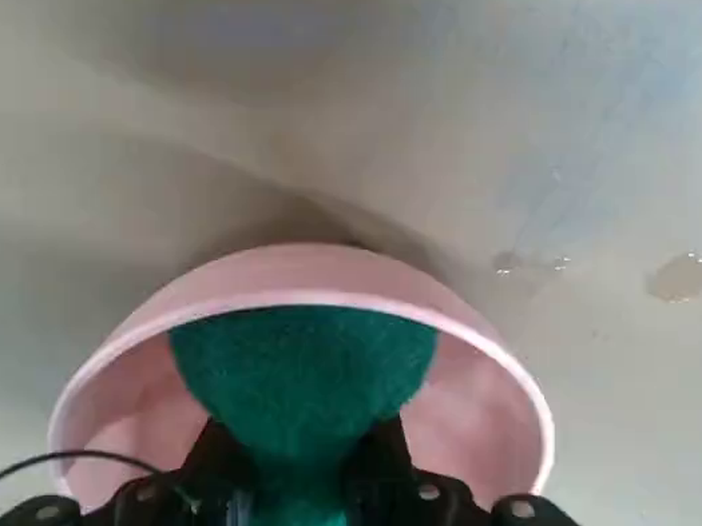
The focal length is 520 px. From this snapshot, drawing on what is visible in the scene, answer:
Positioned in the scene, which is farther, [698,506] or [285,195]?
[698,506]

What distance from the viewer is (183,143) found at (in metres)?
0.14

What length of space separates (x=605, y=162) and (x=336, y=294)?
9.6 centimetres

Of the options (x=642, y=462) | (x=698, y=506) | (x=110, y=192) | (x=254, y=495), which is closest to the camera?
(x=254, y=495)

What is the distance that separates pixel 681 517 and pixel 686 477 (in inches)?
1.45

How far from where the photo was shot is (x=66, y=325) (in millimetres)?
178

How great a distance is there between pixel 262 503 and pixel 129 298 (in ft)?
0.28

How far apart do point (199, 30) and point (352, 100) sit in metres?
0.04

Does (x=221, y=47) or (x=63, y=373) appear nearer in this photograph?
(x=221, y=47)

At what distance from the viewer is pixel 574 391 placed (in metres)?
0.21

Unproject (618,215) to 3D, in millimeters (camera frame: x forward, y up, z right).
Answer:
(163, 15, 84)

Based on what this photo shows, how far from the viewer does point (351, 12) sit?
126mm

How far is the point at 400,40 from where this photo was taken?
0.13 m

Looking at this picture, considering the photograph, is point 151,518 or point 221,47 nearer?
point 151,518

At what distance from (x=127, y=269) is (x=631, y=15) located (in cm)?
16.0

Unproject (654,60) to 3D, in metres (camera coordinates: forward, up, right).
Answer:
(0.136, 0.053, 0.079)

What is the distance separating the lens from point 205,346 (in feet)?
0.40

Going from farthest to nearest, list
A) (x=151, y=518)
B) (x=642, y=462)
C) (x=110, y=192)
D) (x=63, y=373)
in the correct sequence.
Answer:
(x=642, y=462)
(x=63, y=373)
(x=110, y=192)
(x=151, y=518)

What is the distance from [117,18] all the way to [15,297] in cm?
10.1

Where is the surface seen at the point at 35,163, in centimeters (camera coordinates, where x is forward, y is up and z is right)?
(14.4, 2.8, -9.0)

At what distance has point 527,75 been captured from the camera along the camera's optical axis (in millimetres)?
137

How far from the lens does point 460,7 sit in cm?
12.7

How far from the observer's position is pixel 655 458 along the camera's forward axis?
0.774ft
